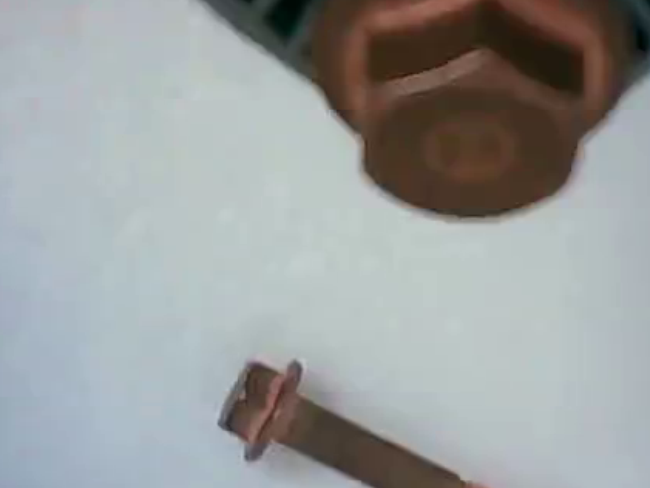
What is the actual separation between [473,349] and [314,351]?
0.066 metres

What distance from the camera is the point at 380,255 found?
0.975ft

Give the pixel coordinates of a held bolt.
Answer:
(473,88)

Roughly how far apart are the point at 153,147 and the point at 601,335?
208mm

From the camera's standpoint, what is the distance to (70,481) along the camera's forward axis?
12.04 inches

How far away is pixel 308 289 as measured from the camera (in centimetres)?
30.0

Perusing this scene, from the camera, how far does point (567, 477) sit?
27.6 cm

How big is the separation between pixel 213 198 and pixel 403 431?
13.0 centimetres

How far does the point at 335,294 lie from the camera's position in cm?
29.8

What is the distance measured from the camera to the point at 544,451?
278 mm

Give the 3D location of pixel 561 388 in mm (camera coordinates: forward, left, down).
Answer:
(280, -94, 58)

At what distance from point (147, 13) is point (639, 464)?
286 mm

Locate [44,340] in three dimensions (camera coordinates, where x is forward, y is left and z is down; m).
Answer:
(0.315, 0.128, 0.044)

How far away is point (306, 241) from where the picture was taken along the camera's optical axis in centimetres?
30.3

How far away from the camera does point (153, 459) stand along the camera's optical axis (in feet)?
0.989
